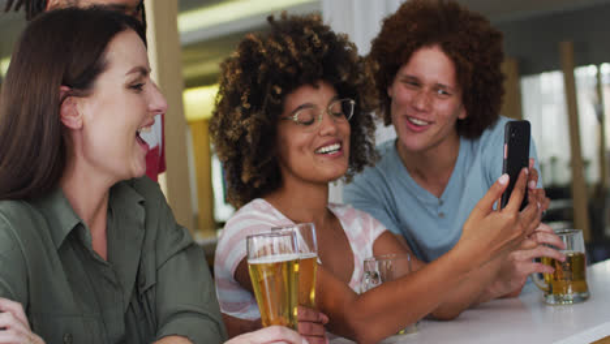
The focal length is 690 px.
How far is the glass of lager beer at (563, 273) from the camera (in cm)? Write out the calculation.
Opposite edges: (562, 229), (562, 304)
True size ≈ 19.3 cm
Apparent size = 304 - 229 = 75 px
Distance = focal length · true size / apparent size = 690 · 19.3 / 75 = 177.6 cm
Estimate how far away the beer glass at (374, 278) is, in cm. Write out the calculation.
Opposite edges: (388, 254), (396, 335)
True size ≈ 18.9 cm
Apparent size = √((396 - 388)² + (335 - 254)²) = 81 px
Distance = focal length · true size / apparent size = 690 · 18.9 / 81 = 161.0 cm
